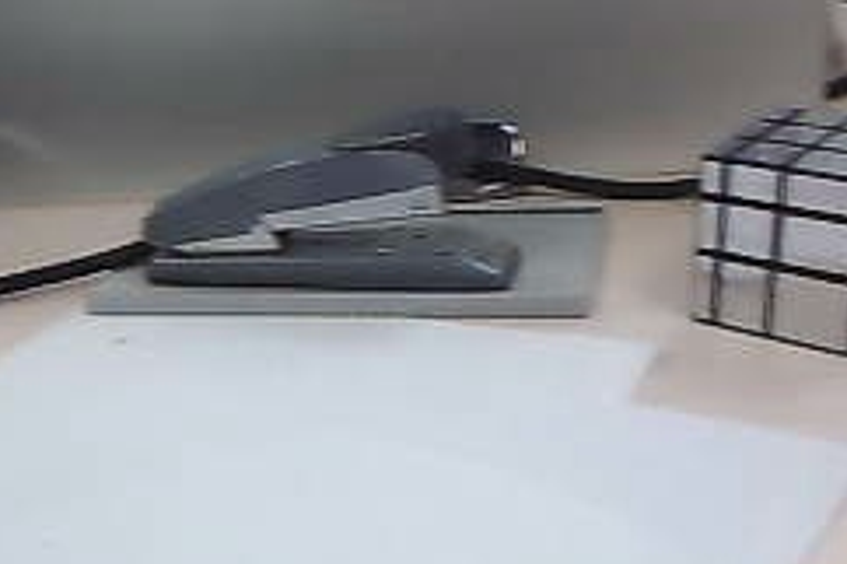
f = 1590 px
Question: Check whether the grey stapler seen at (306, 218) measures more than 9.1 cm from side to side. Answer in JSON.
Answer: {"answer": false}

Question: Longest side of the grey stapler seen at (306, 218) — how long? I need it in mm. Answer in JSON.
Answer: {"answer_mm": 109}

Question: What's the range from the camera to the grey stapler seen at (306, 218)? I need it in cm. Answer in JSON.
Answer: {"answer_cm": 56.5}

